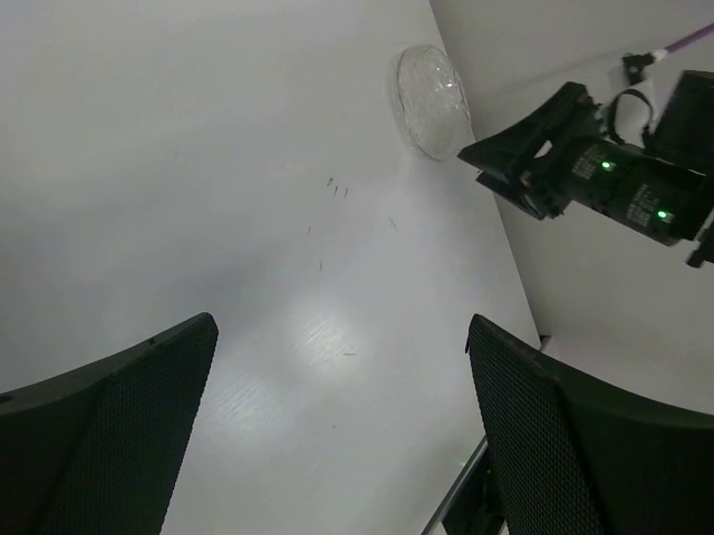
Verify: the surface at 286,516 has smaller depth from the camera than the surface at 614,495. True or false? false
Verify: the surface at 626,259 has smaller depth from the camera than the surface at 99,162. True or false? false
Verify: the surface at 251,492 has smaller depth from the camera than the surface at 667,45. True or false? true
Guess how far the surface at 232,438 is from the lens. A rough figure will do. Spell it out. thirty-six centimetres
